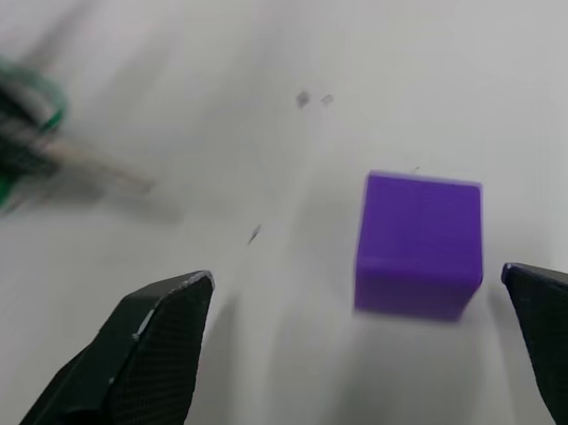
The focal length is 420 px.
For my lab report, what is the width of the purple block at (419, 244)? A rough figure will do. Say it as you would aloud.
Three centimetres
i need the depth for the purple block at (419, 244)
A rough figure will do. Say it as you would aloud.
Nine centimetres
